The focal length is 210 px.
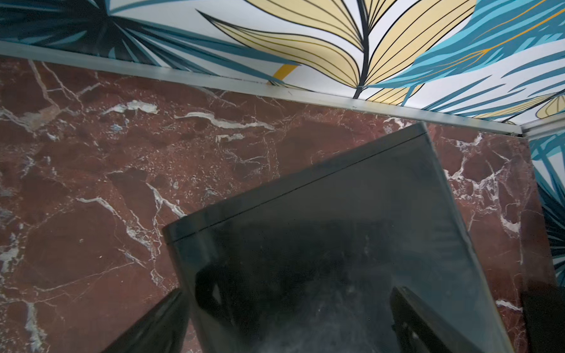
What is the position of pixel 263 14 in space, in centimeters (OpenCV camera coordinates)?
(-2.0, -16.5, 23.1)

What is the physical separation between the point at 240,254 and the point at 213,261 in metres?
0.01

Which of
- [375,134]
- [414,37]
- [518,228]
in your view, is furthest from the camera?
[518,228]

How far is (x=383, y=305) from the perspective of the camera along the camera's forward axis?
115 millimetres

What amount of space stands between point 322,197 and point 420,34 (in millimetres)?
277

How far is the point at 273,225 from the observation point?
0.341 feet

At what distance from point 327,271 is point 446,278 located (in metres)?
0.09

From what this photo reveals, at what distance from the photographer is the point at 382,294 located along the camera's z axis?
0.12m

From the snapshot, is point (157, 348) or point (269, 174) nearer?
point (157, 348)

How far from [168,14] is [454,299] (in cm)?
34.3

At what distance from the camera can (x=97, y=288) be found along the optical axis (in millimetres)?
230

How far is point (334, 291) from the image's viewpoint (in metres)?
0.11

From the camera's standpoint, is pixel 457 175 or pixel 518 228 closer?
pixel 457 175

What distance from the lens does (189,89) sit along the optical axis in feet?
0.95

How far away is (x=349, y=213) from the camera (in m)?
0.12

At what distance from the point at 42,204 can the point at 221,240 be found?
0.842 feet

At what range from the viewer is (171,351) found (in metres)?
0.08

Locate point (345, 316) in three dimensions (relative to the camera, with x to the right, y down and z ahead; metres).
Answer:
(0.033, 0.068, 0.108)

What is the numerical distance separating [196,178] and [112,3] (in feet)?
0.60

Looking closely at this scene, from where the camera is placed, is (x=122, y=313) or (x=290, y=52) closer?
(x=122, y=313)

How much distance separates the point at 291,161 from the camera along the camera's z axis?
316mm

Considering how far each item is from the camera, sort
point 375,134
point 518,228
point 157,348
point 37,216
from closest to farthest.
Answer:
point 157,348 → point 37,216 → point 375,134 → point 518,228

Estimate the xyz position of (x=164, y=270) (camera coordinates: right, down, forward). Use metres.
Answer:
(-0.135, 0.101, 0.249)
